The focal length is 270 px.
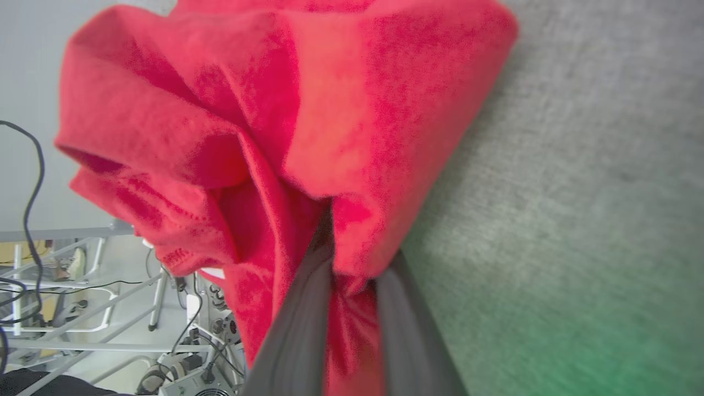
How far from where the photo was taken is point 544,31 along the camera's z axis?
0.061 m

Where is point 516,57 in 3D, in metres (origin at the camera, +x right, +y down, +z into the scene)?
(0.040, -0.034, 0.064)

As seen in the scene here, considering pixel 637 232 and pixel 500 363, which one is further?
pixel 500 363

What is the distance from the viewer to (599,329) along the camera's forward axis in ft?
0.197

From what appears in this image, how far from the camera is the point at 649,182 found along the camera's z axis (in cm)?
5.2

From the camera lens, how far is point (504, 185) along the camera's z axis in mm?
68

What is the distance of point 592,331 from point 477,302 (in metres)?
0.026

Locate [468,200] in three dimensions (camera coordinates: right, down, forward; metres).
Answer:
(0.032, 0.001, 0.074)

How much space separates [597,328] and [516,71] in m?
0.064

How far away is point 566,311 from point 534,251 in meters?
0.016

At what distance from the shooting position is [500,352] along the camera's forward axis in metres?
0.074

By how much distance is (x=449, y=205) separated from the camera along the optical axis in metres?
0.078

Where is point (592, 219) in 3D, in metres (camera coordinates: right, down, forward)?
(0.054, 0.005, 0.059)

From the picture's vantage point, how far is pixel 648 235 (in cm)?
5.3

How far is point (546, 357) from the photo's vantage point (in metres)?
0.067

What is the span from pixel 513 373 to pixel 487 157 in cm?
6.1

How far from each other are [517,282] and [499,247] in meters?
0.010

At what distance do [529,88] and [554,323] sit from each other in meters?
0.058

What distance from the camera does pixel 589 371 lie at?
0.062 meters
